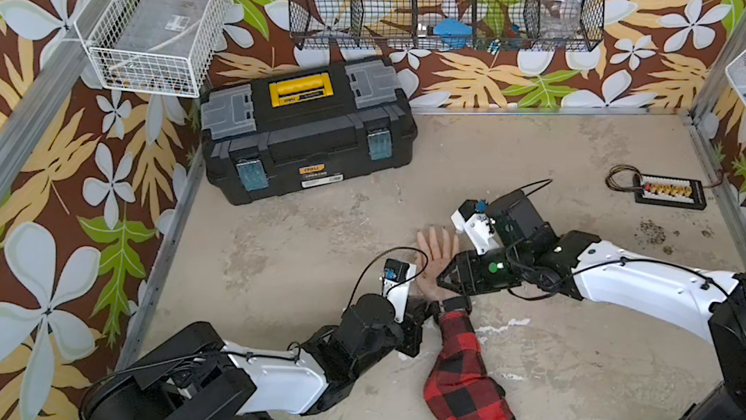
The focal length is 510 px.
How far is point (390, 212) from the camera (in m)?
1.059
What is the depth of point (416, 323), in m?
0.773
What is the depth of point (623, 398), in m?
0.829
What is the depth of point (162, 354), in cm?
47.5
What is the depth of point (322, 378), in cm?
63.0
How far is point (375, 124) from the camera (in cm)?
100.4
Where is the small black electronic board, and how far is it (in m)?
(659, 189), 1.067 m
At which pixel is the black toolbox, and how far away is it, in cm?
(286, 129), 96.6 cm
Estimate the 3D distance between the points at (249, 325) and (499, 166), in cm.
59.2
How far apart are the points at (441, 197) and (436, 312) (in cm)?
28.3
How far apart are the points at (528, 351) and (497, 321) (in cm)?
7.1
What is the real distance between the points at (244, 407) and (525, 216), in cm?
40.5
